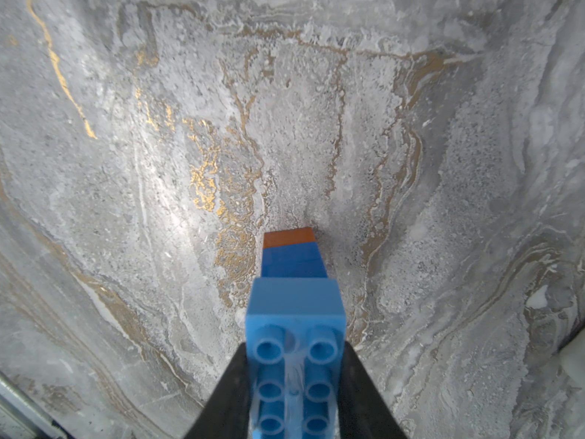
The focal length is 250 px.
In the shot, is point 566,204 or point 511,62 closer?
point 511,62

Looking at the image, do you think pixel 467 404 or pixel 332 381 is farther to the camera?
pixel 467 404

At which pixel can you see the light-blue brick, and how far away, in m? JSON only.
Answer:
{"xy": [294, 306], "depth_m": 0.081}

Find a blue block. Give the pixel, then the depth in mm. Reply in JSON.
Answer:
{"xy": [290, 254], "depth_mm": 141}

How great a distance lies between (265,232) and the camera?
6.35 inches

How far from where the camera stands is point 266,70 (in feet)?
0.429

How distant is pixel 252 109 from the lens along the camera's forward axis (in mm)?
137

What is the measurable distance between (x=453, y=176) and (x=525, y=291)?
4.87 inches

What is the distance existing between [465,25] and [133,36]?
0.562 feet

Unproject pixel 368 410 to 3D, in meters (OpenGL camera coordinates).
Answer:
(0.019, -0.044, -0.063)

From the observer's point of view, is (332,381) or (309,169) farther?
(309,169)

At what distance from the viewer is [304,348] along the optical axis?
8.0cm

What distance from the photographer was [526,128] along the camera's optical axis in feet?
0.502

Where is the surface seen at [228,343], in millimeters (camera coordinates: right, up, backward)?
(-49, -88, -193)

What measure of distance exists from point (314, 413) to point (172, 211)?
125 millimetres

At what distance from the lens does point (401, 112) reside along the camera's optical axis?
0.144 meters

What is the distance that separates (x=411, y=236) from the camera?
17.3 centimetres

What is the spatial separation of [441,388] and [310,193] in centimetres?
22.1

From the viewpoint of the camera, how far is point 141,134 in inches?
5.40
